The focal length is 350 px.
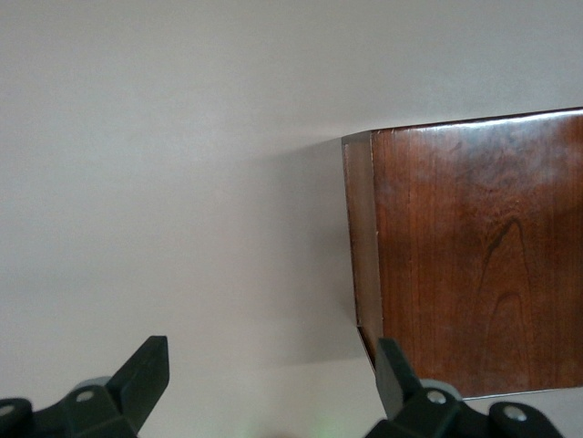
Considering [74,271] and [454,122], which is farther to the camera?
[74,271]

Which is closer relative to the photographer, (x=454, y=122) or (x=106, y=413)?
(x=106, y=413)

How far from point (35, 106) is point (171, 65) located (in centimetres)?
23.3

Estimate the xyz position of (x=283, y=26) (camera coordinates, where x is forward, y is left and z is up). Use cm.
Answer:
(54.9, 1.7, 30.8)

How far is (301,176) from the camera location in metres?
0.595

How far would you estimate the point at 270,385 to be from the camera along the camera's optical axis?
67.4cm

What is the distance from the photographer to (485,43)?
0.557 m

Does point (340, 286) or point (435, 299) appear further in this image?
point (340, 286)

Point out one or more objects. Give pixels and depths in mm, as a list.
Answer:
- box [474,256]: 407 mm

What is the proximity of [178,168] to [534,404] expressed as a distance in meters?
0.815

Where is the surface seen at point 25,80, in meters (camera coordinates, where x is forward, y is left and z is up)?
(0.559, 0.428, 0.227)

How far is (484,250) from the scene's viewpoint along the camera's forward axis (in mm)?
405

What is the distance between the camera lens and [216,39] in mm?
552

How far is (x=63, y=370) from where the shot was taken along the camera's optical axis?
660 mm

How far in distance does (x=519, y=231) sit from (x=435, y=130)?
15.4 centimetres

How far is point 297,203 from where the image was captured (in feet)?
1.982

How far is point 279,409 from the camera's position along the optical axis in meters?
0.684

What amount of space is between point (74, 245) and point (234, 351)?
34.3 centimetres
